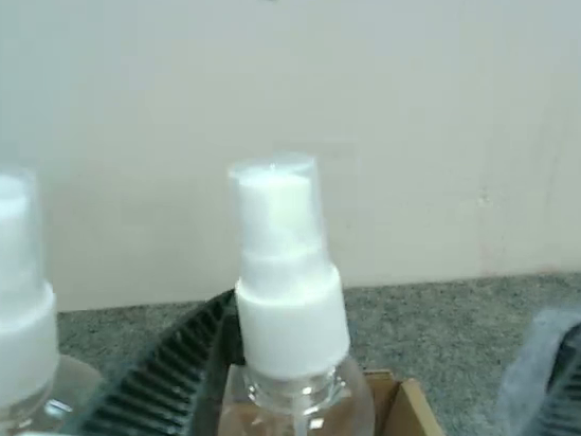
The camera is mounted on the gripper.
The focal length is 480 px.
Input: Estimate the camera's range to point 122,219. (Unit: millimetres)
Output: 236mm
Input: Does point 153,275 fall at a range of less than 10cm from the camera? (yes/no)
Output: no
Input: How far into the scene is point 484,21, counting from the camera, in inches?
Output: 8.2in
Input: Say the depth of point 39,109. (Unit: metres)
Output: 0.202m
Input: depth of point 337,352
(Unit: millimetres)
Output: 98mm
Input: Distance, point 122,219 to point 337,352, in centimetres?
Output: 16.9cm
